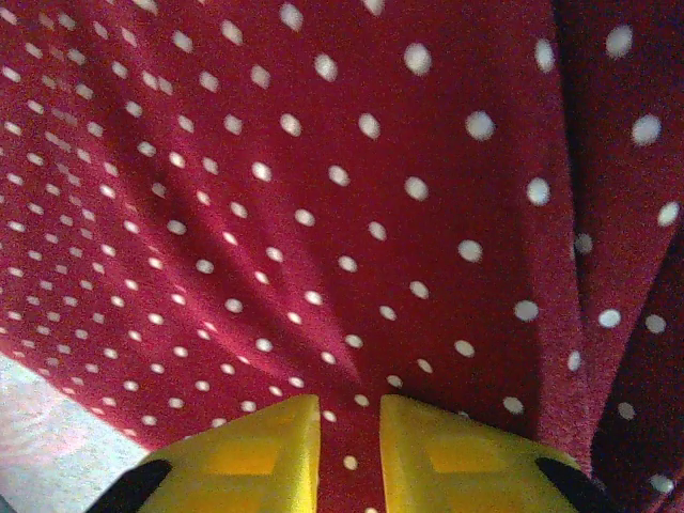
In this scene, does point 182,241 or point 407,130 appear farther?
point 182,241

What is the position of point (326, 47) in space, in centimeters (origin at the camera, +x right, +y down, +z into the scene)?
(-0.3, -3.6, 7.1)

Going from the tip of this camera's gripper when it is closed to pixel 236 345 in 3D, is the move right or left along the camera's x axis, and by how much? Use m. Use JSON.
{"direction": "left", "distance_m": 0.031}

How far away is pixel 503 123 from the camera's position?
6.2 centimetres

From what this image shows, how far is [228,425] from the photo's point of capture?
75 millimetres

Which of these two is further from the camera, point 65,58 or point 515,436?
point 65,58

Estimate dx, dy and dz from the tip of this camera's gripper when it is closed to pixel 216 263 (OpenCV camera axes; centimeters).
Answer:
(-3.4, -3.4, 1.5)

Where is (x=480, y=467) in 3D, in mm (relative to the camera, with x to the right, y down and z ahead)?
(23, 35, 69)

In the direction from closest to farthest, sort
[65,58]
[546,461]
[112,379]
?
[546,461], [65,58], [112,379]

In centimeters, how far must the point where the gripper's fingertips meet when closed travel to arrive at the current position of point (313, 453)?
1.4

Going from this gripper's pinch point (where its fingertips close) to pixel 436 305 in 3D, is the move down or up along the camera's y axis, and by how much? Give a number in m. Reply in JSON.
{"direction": "up", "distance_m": 0.026}

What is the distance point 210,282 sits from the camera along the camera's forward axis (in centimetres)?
10.9

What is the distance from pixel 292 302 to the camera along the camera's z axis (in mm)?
97

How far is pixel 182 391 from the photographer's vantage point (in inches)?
5.27

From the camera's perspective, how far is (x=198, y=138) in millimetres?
94

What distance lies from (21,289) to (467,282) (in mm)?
157

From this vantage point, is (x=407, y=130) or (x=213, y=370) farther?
(x=213, y=370)

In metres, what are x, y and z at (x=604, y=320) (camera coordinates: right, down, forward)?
(0.043, 0.010, 0.068)

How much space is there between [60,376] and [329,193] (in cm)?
14.1

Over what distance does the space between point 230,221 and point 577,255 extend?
0.239 feet

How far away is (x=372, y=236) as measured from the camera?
0.079 meters

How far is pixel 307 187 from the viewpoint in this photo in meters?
0.082

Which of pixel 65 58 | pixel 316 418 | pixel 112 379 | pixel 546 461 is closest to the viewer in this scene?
pixel 546 461

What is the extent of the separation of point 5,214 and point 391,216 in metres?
0.139

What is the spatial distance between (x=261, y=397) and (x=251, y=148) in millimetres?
70

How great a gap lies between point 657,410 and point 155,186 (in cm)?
11.9

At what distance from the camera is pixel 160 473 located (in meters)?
0.060
